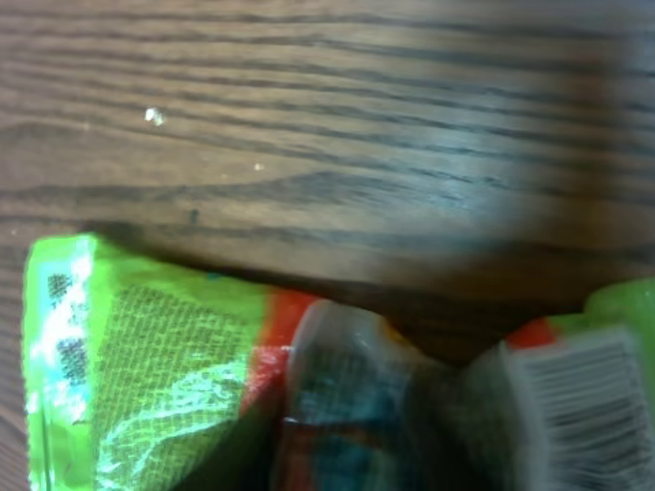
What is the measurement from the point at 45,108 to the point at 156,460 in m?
0.105

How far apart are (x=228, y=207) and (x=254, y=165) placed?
1.4 centimetres

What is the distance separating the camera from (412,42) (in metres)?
0.087

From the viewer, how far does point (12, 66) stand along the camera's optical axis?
0.434ft

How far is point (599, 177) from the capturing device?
8.0 centimetres

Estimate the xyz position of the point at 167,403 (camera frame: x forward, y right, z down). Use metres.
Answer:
(0.094, -0.034, 0.033)

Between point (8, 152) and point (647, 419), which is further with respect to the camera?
point (8, 152)

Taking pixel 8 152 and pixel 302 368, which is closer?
pixel 302 368

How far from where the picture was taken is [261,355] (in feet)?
0.284

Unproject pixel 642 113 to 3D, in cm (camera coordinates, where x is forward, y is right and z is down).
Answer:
(7.5, 5.4, -2.3)

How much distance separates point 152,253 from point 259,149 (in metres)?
0.048

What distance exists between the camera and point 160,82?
11.3cm

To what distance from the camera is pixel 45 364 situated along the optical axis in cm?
11.1

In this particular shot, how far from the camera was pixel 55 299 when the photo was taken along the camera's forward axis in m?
0.111

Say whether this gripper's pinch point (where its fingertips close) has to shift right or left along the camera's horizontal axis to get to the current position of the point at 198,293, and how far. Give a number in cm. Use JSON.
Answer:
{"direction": "left", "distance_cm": 2.9}

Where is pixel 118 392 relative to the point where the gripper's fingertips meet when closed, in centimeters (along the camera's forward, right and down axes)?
(0.5, -4.8, -0.2)

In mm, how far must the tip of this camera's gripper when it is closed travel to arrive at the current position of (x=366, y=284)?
28

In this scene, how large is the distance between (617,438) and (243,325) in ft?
0.224

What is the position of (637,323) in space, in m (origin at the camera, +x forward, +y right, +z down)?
(0.073, 0.052, 0.013)

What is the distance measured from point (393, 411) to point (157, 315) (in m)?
0.054

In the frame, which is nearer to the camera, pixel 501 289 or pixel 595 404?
pixel 595 404

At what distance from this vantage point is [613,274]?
0.272ft

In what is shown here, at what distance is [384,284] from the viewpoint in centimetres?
10.2

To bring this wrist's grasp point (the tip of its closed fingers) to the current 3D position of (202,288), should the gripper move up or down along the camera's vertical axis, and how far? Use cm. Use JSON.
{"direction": "up", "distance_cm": 2.5}

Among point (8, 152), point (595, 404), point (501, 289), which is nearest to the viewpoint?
point (595, 404)

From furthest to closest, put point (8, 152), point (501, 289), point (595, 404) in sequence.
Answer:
point (8, 152) → point (501, 289) → point (595, 404)
